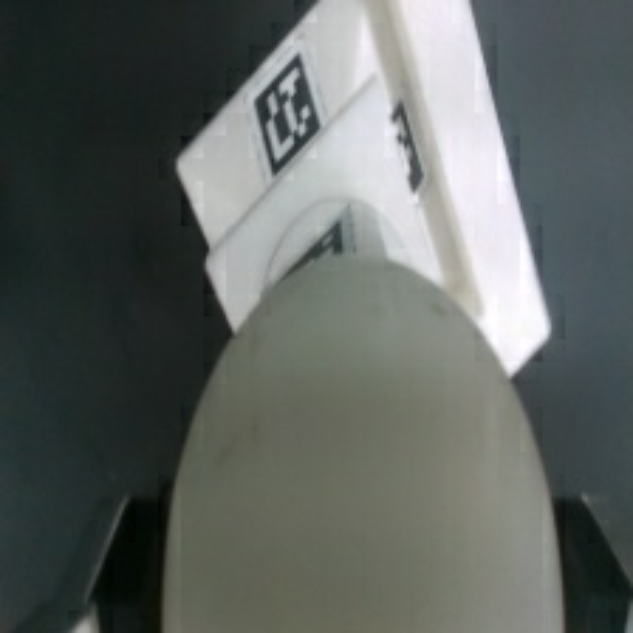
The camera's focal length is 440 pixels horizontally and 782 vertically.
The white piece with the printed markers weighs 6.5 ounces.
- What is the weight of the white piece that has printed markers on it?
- 6.5 ounces
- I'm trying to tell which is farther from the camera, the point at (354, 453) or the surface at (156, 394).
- I think the surface at (156, 394).
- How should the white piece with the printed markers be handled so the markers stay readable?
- Hold it by its plain edges and avoid scratching or covering the printed markers.
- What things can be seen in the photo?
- A large pale rounded object, white flat pieces with black-and-white square markers, dark gripper parts at the lower edges, and a dark surface.
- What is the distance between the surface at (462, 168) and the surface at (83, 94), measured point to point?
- That's roughly 14.7 cm.
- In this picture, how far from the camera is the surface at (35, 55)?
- It's roughly 17.3 cm from the lens.
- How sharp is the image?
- Rather soft and low in detail
